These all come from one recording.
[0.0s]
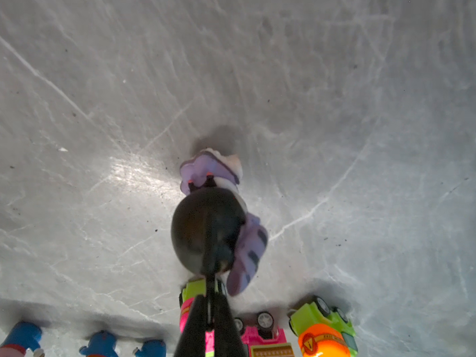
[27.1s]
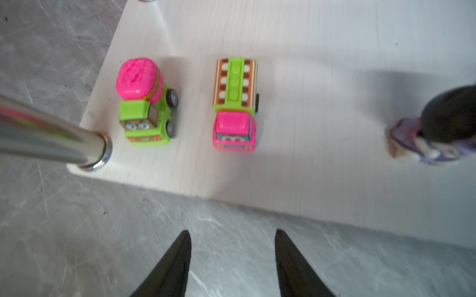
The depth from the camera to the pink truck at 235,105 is 0.093 meters.
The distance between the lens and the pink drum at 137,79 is 0.102 meters.
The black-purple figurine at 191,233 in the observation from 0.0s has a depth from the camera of 0.089 meters.
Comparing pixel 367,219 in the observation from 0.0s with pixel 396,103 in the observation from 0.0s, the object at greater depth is pixel 367,219 in the observation from 0.0s.
